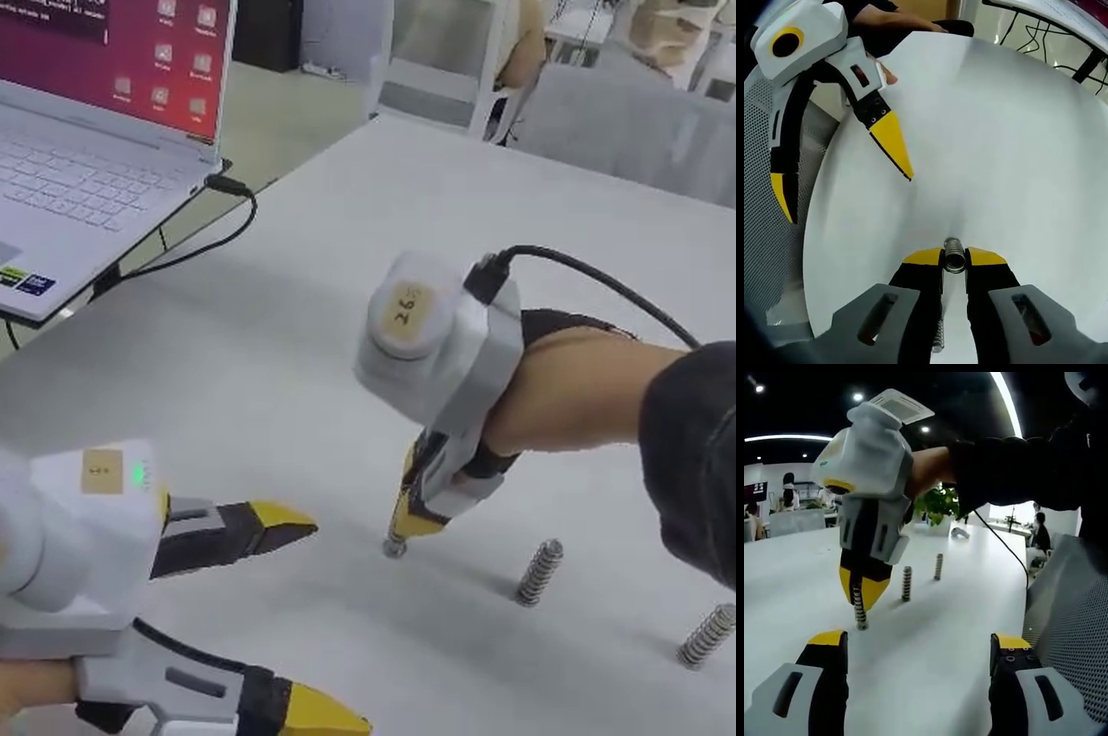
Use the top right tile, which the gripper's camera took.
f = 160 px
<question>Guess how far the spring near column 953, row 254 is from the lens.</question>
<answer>Looks like 10.3 cm.</answer>
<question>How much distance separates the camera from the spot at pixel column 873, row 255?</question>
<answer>It's 15.1 cm away.</answer>
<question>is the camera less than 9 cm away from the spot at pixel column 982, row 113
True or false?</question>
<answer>false</answer>
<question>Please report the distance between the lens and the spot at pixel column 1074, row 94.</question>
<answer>Roughly 17.5 cm.</answer>
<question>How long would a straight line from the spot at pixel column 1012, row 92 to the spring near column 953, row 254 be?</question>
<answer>22.3 cm or so.</answer>
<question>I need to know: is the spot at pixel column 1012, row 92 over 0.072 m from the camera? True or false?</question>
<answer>true</answer>
